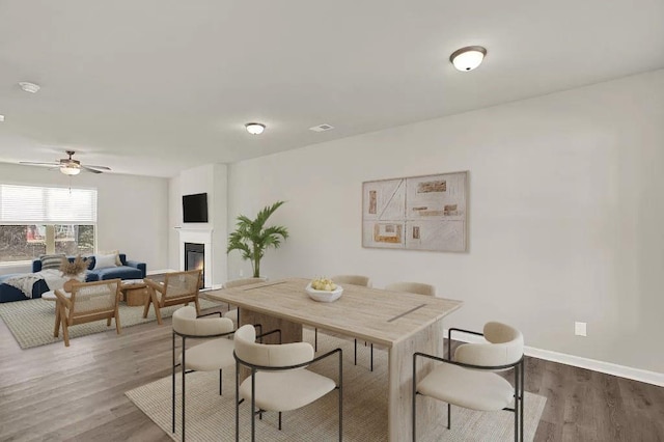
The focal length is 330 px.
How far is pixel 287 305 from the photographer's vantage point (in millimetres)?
2332

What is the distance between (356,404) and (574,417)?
1.54 metres

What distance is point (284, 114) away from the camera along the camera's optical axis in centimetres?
386

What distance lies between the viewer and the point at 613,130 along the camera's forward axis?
2969 mm

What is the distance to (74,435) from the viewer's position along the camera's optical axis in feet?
7.14

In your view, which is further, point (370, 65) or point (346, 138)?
point (346, 138)

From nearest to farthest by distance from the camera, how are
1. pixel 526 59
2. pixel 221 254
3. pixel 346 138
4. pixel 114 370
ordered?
pixel 526 59 → pixel 114 370 → pixel 346 138 → pixel 221 254

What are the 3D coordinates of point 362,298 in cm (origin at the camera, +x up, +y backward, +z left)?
(-60, -259, -24)

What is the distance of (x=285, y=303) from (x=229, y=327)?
0.43m

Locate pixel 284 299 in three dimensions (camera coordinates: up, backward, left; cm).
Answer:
(-60, -253, 36)

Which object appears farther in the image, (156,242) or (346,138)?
(156,242)

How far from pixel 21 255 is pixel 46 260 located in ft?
3.59

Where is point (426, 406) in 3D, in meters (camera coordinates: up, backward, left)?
(-1.23, -2.21, -0.63)

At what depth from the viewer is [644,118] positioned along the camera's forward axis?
9.36ft

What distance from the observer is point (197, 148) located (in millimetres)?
5609

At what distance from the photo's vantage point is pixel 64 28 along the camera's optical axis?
83.4 inches

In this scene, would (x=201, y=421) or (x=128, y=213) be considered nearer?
(x=201, y=421)

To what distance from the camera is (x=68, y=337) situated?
391cm

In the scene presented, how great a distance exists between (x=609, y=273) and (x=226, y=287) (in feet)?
11.5

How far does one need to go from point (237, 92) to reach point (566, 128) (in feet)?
10.5

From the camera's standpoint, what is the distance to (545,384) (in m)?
2.82

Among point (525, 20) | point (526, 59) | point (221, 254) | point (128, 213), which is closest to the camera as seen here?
point (525, 20)

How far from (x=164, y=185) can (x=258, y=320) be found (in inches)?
305
